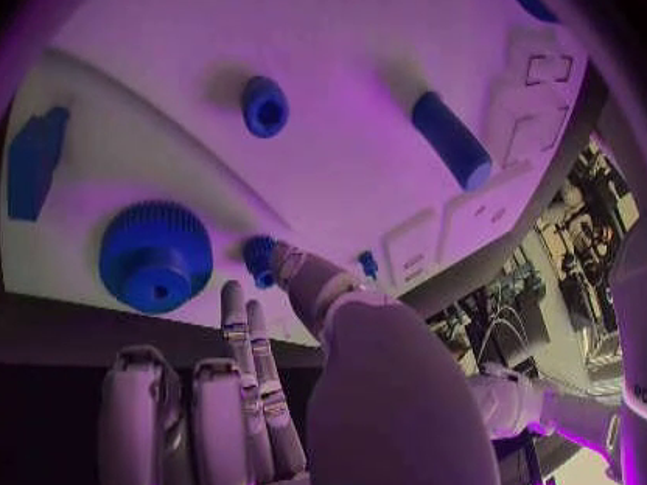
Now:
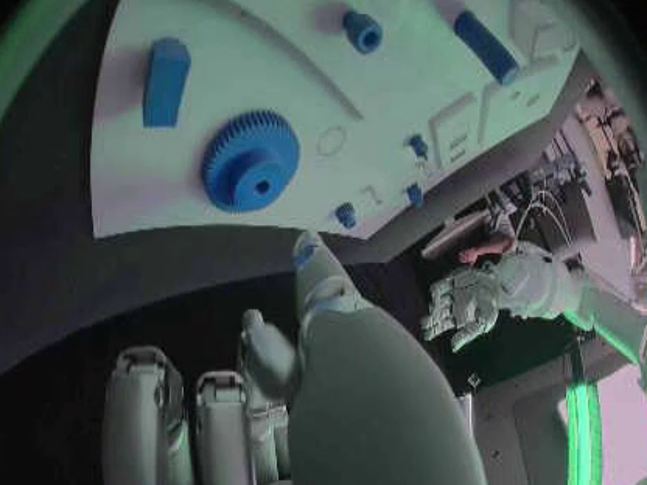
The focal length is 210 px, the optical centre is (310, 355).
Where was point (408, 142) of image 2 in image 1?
[356, 258]
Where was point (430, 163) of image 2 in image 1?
[381, 283]
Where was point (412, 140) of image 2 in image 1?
[362, 256]
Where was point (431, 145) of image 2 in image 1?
[383, 263]
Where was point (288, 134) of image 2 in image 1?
[187, 236]
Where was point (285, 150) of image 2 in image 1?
[183, 254]
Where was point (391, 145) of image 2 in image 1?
[334, 259]
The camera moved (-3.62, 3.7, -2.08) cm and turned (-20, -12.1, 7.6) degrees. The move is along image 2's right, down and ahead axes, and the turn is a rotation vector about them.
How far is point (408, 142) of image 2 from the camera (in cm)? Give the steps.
In image 1: (356, 258)
Lens distortion: too large to triangulate
Depth by eye ≈ 15.5 cm
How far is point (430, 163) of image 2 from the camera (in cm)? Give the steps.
In image 1: (381, 283)
Lens distortion: too large to triangulate
Depth by eye ≈ 20.5 cm
